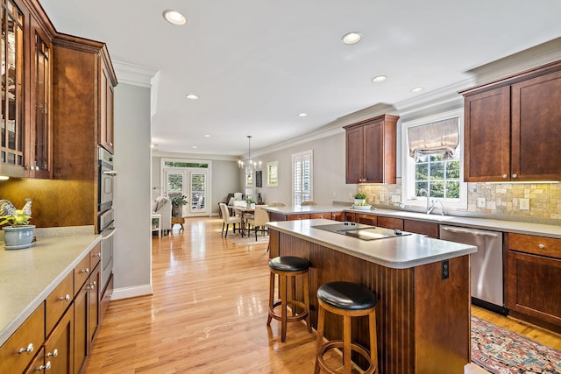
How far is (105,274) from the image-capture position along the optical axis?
2.46 meters

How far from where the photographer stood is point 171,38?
243cm

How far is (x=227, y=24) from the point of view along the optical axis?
225 centimetres

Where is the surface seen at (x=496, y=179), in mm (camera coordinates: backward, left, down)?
(-2924, -2347, -76)

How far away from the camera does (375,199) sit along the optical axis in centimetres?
490

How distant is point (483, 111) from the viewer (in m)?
3.02

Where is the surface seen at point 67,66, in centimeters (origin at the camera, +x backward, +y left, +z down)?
(-213, 168, -96)

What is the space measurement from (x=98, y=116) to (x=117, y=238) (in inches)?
56.0

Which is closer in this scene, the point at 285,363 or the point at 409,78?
the point at 285,363

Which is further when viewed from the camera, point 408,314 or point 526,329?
point 526,329

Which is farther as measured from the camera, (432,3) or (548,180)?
(548,180)

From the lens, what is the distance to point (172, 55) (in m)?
2.74

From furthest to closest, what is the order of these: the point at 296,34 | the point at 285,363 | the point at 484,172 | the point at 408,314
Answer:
the point at 484,172 > the point at 296,34 > the point at 285,363 > the point at 408,314

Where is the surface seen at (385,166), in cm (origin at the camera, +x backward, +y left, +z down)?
(-434, -169, -33)

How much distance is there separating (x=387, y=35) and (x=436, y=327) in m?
2.32

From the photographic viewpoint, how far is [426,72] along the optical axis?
3.15 m

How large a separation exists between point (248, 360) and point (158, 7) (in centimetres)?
271

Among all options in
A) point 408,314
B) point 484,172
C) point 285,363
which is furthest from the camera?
point 484,172

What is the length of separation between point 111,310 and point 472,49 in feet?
14.6

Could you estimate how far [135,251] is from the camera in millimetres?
3068

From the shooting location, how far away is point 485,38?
244cm

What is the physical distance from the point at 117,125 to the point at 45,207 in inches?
48.1

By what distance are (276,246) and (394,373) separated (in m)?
1.82
